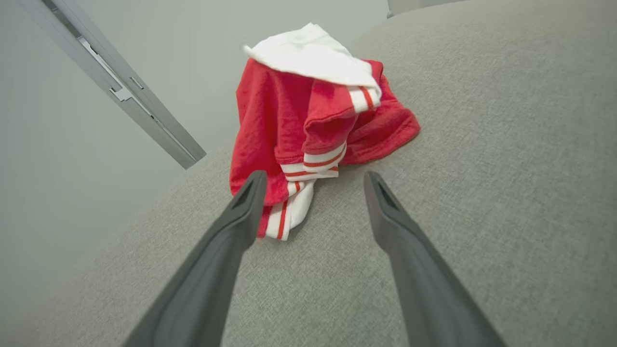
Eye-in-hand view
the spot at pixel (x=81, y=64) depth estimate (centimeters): 47.8
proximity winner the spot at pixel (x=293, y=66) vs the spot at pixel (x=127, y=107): spot at pixel (x=293, y=66)
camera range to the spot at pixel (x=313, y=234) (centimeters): 18.5
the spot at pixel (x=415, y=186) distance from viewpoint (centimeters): 18.2
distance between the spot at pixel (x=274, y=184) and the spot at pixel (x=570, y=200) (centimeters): 20.7
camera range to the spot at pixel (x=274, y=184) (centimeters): 20.3
